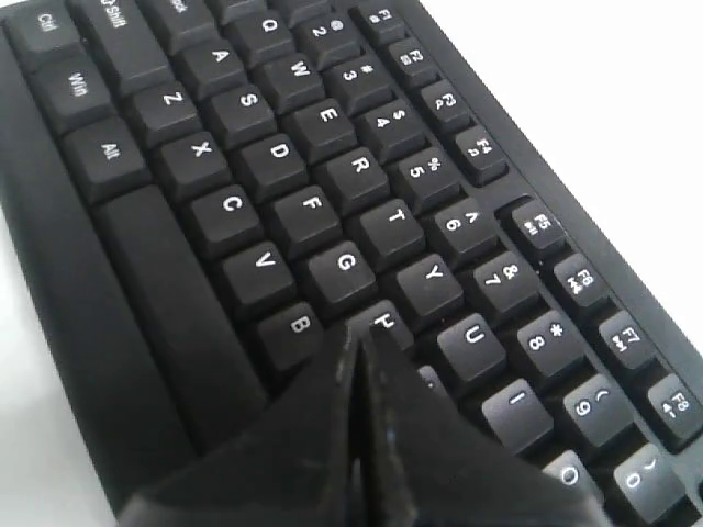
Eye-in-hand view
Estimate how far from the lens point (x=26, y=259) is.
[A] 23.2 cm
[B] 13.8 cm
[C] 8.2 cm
B
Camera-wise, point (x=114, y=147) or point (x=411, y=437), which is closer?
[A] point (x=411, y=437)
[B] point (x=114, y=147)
A
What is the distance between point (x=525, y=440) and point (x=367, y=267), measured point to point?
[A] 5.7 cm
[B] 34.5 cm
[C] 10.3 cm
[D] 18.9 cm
A
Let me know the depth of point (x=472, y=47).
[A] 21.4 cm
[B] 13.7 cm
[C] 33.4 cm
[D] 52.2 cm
A
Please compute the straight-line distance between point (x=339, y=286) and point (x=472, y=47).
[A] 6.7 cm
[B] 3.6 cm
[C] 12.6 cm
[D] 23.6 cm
C
